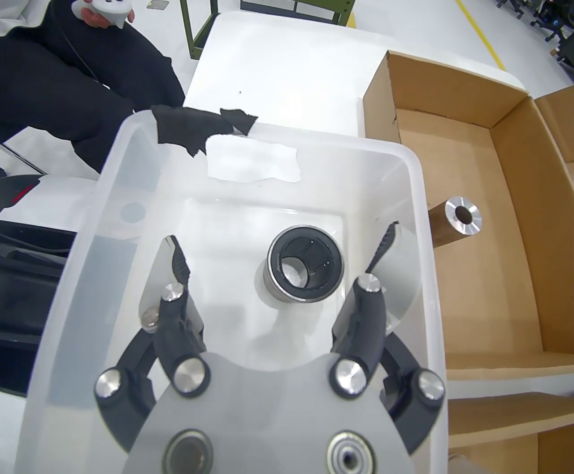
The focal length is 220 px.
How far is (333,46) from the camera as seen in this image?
0.332 metres

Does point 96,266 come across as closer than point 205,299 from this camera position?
Yes

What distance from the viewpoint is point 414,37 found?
1449 mm

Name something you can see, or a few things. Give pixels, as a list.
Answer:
- clear plastic bin [418,180]
- black-and-metal bearing ring [305,269]

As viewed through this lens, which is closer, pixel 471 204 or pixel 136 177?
pixel 136 177

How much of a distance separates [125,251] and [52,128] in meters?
0.483

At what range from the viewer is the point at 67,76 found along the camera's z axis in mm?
370

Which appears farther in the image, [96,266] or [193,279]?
[193,279]

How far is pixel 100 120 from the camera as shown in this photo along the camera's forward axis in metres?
0.409

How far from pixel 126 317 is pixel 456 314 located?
0.308m

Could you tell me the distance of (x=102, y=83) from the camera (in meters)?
0.446

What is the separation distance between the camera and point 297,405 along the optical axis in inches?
2.04

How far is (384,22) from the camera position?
1474 mm

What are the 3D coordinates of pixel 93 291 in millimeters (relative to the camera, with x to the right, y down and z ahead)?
(-103, 34, 114)

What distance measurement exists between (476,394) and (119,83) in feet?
2.514

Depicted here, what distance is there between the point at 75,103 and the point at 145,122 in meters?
0.423

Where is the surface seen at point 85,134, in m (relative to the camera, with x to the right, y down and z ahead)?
(-0.393, -0.190, 0.411)

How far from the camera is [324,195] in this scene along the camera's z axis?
20.2 cm
